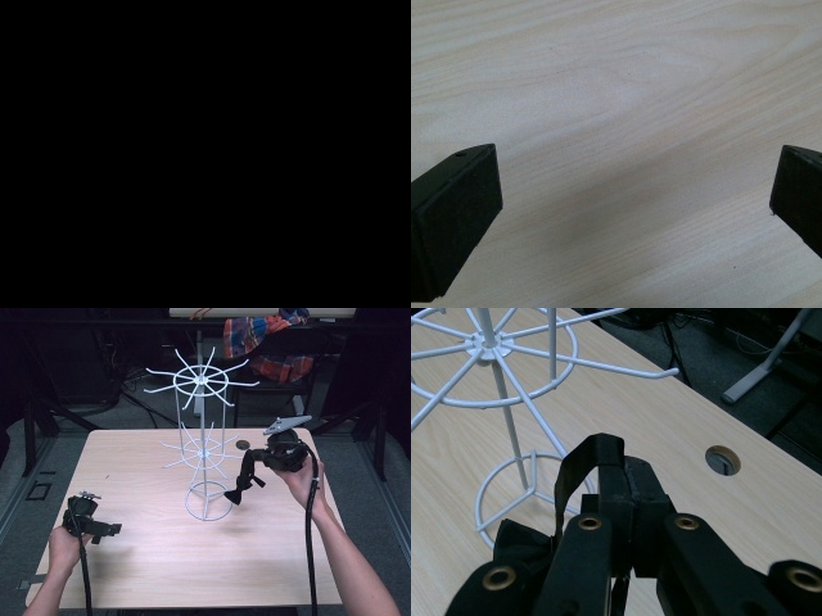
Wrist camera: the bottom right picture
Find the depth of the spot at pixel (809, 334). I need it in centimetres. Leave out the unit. 140.7
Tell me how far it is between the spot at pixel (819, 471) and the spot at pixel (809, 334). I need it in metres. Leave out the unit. 0.672
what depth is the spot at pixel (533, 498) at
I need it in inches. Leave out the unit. 12.8
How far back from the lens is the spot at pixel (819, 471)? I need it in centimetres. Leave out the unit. 128.3
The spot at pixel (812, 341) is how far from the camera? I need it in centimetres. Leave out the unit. 167.2
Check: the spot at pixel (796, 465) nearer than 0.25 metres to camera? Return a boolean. false
